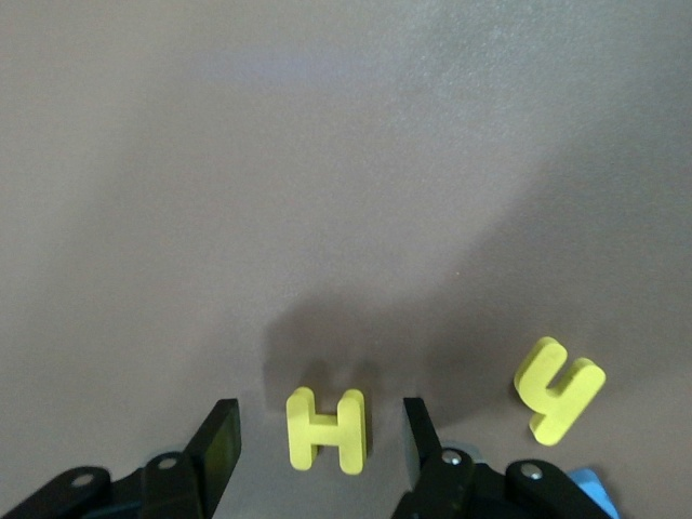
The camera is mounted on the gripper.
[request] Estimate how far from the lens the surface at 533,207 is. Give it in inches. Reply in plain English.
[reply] Somewhere near 5.6 in.
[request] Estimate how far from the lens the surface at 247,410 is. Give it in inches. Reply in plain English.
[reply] Somewhere near 6.9 in.
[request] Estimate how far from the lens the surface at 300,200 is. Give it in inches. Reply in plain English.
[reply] Somewhere near 6.2 in.
